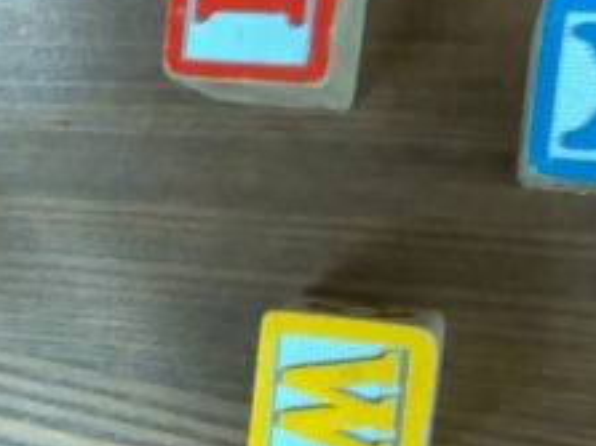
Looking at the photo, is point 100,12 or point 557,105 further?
point 100,12

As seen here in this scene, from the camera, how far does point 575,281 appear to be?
0.168m

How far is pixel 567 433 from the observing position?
0.168 metres

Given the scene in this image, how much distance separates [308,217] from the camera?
0.178 meters

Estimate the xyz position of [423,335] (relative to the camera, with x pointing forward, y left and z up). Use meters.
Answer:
(0.144, -0.020, -0.018)

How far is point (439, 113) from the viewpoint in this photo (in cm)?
17.3

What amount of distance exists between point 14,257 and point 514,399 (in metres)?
0.110

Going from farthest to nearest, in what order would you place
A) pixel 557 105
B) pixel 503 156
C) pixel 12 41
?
pixel 12 41 → pixel 503 156 → pixel 557 105

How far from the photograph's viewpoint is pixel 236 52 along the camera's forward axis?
149 millimetres

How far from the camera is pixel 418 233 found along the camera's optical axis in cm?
17.3

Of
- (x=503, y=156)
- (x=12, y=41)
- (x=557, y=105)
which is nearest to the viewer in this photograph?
(x=557, y=105)

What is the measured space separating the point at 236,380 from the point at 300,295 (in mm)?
23

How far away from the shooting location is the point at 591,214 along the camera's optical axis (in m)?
0.167

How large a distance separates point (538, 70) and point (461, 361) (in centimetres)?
6.0

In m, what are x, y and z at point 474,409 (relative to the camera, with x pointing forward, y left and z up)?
(0.171, -0.033, -0.036)

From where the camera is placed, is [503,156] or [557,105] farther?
[503,156]

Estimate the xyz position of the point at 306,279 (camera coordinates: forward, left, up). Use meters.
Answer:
(0.178, -0.001, -0.012)

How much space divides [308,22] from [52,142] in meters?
0.072

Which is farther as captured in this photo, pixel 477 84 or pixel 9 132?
pixel 9 132

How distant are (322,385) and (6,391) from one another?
0.085 meters

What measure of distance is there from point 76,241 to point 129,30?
0.047 m

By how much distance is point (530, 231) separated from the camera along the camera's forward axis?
0.169 meters

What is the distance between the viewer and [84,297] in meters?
0.188
